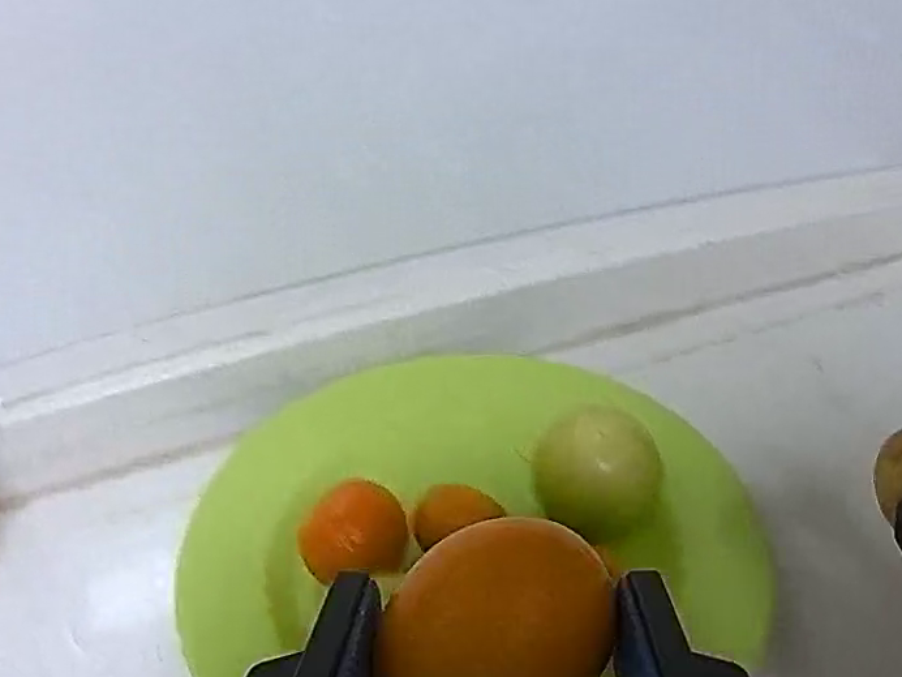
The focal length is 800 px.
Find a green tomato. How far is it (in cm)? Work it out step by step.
Pixel: (595, 466)
Opposite edges: (568, 415), (626, 531)
Span in the image = √((626 − 568)² + (531 − 415)²) = 130 px
Actual span ≈ 4.8 cm
Depth = focal length × actual span ÷ span in the image = 800 × 4.8 ÷ 130 = 29.5 cm
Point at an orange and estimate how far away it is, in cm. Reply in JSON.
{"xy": [493, 635], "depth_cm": 10.3}
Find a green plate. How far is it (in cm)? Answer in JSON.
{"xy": [421, 424], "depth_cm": 34.5}
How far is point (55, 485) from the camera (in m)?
0.324
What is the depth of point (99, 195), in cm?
27.6
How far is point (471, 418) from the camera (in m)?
0.348
